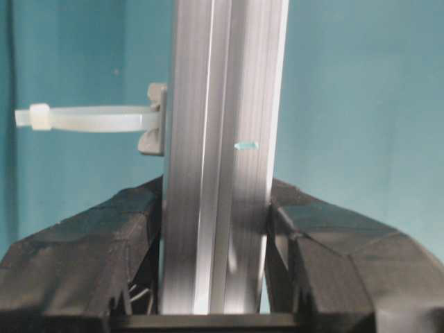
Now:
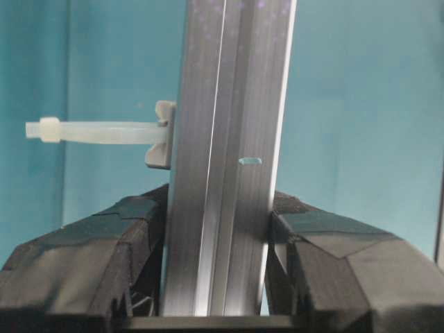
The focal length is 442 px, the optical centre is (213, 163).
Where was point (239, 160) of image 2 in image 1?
moved
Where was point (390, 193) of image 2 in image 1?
out of view
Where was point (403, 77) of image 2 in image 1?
out of view
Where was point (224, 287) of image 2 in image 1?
moved
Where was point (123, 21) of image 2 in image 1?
out of view
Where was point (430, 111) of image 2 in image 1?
out of view
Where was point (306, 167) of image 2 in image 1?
[346, 100]
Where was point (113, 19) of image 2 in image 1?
out of view
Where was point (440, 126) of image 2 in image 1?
out of view
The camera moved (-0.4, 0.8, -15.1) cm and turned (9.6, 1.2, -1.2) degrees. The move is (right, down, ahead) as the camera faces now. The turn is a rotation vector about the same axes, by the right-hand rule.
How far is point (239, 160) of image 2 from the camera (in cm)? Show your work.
In image 1: it moved, so can't triangulate
Depth ~ 11.4 cm
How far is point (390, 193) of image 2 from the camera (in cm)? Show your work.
In image 1: out of view, so can't triangulate
Depth ~ 55.6 cm
